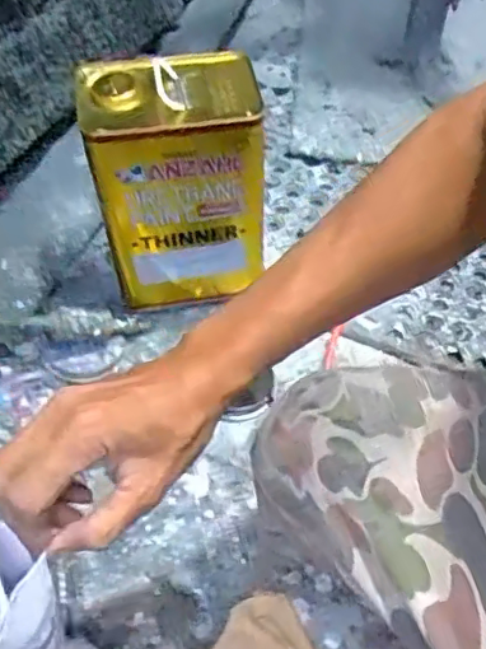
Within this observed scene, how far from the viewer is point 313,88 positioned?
1.129m

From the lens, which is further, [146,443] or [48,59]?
[48,59]

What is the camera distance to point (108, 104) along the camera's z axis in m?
0.661

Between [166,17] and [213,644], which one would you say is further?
[166,17]

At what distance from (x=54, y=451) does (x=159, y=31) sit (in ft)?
2.967

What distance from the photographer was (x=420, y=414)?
1.202 feet

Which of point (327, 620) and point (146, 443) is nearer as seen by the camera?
point (146, 443)

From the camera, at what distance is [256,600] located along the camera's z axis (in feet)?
2.076

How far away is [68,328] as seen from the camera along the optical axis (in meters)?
0.751

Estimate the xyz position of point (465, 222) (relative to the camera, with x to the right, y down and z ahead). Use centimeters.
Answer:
(12.9, -5.9, 40.3)

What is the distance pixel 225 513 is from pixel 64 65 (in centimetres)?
58.9

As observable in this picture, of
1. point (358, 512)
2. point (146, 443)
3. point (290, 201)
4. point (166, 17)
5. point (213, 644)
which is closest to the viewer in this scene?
point (358, 512)

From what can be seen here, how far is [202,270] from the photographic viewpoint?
2.621 ft

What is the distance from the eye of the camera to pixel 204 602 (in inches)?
25.12

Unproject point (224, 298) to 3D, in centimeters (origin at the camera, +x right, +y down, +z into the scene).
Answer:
(-2.1, -3.1, 85.1)

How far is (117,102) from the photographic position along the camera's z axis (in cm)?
66.2

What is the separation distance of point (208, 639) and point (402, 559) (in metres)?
0.351

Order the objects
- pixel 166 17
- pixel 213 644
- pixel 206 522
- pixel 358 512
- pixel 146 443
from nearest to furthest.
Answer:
pixel 358 512, pixel 146 443, pixel 213 644, pixel 206 522, pixel 166 17

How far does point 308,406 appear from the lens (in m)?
0.381

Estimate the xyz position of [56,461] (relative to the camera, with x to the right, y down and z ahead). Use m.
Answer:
(-0.094, 0.069, 0.365)

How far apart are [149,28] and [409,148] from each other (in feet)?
2.613

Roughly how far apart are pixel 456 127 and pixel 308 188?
0.605 meters

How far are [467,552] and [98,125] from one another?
1.607 feet
